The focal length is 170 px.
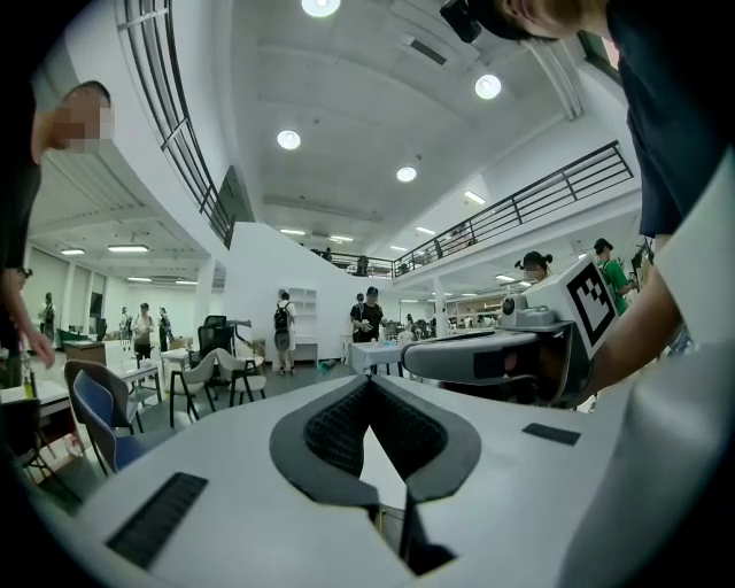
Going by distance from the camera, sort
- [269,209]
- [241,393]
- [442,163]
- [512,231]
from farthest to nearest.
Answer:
[269,209], [442,163], [512,231], [241,393]

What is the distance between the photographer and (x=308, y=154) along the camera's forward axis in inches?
186.43

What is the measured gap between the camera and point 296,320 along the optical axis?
4433 millimetres

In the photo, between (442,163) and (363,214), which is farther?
(363,214)

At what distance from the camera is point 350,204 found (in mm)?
7703

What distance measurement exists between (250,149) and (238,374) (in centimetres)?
599.7

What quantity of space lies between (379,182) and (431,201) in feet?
7.768

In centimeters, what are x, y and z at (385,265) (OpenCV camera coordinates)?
(89.3, -128.8, 889.4)

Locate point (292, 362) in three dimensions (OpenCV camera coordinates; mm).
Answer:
(-1707, 1619, 3586)

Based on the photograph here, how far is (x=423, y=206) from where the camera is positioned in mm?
7207

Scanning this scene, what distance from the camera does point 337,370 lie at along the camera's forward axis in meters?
3.961

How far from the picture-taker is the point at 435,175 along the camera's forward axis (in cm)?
572.0

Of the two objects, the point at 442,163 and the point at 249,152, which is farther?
the point at 442,163

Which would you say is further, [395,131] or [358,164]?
[358,164]

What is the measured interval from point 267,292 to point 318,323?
5.427ft

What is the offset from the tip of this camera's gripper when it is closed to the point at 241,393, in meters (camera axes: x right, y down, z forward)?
(-1.666, 1.299, 1.687)

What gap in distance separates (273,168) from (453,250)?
7.045 metres

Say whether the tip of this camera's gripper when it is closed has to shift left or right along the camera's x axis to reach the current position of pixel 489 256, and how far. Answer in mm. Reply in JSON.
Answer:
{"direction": "right", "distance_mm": 3330}

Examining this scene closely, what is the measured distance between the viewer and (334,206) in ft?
25.319

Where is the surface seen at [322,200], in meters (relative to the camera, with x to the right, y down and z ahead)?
(-2.071, -4.091, 7.227)

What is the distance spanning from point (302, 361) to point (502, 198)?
7432mm

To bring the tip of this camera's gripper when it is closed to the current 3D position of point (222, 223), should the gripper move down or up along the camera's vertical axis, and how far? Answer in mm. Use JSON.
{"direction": "up", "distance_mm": 1948}

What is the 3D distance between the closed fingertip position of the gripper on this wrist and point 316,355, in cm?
475.3

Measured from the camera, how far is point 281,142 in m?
3.352

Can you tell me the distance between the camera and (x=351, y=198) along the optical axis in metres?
7.248

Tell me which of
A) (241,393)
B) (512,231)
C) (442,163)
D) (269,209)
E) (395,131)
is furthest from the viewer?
(269,209)

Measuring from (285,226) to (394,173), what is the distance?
640.0 centimetres
